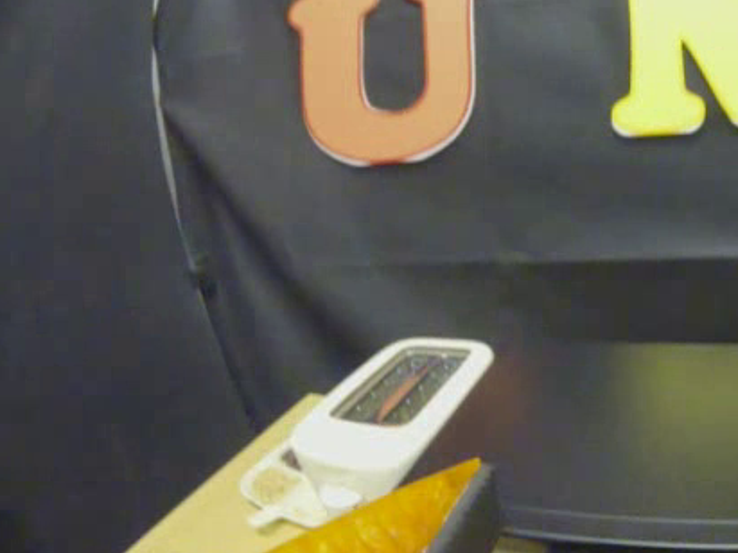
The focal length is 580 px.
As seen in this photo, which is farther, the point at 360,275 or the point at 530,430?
the point at 360,275

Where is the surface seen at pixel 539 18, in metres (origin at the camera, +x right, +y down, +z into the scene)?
(0.183, -0.366, 0.630)

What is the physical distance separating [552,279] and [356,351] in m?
0.32

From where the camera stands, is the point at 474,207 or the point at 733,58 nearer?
the point at 733,58

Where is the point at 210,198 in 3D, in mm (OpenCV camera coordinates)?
(-273, -134, 925)

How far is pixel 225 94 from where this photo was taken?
86.9cm

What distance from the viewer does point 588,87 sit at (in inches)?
24.18

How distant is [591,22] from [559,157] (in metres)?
0.20

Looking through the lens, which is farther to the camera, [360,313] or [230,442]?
[230,442]

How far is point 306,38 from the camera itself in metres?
0.80

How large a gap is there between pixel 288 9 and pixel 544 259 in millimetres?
589

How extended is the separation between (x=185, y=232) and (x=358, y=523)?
0.89m

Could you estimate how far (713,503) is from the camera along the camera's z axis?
0.22 metres

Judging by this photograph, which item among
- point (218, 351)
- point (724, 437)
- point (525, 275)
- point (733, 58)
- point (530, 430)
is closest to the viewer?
point (724, 437)

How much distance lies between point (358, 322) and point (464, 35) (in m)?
0.46

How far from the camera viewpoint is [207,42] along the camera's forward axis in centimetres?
86.8

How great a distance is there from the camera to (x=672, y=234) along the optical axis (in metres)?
0.59

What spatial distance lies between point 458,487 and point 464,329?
627 millimetres

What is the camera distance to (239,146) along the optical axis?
2.845ft

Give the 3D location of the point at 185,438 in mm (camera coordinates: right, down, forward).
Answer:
(-360, 314, 957)

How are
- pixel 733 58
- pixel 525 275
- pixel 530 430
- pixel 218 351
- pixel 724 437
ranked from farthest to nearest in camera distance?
pixel 218 351 > pixel 525 275 > pixel 733 58 > pixel 530 430 > pixel 724 437

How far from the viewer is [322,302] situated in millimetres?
849

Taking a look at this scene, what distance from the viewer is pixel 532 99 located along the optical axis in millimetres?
652
